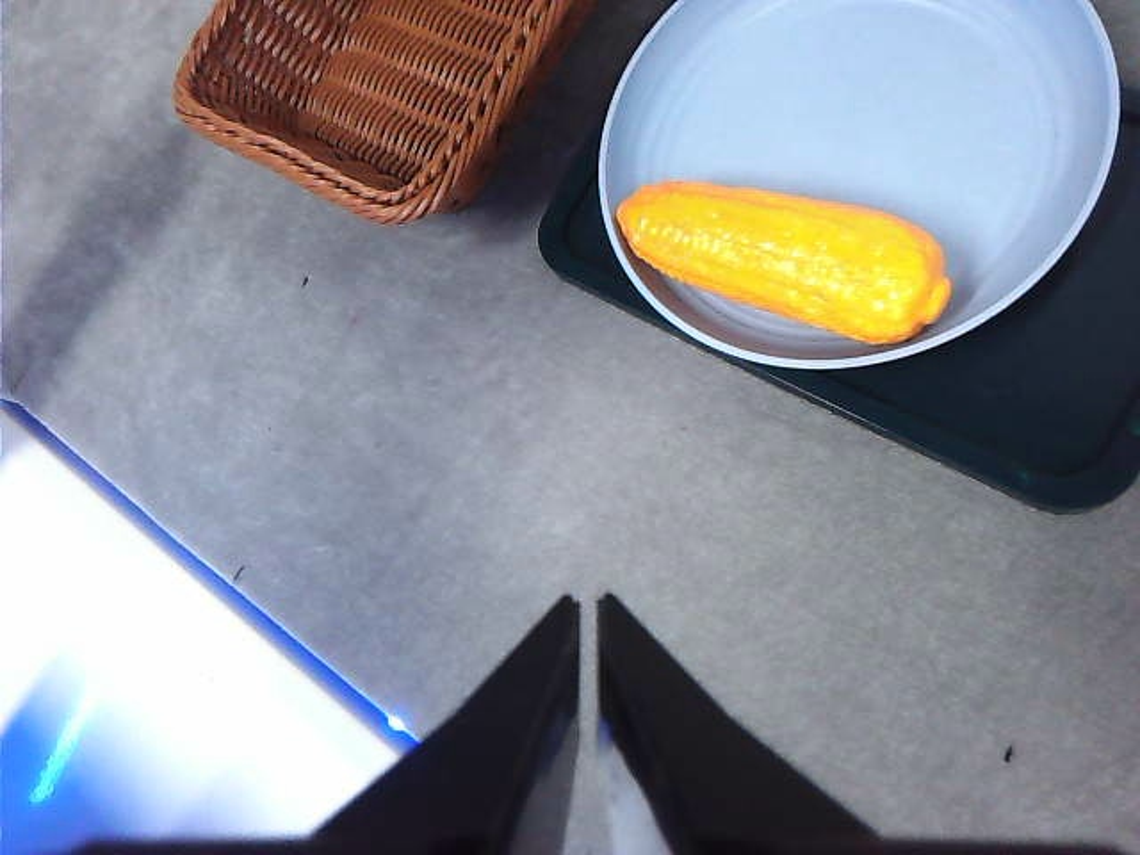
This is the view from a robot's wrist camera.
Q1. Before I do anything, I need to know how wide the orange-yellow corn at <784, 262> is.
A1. 0.045 metres

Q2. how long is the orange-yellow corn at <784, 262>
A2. 0.133 metres

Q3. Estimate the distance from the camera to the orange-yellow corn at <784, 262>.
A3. 0.301 metres

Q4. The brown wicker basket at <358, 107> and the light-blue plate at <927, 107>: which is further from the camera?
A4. the brown wicker basket

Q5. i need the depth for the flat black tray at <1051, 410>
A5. 0.297 metres

